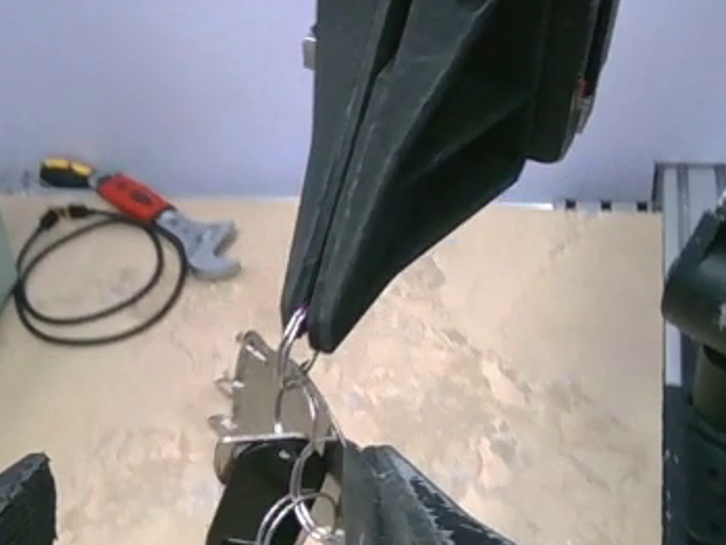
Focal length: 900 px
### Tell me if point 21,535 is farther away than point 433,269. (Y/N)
N

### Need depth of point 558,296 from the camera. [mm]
711

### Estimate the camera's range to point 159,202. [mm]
863

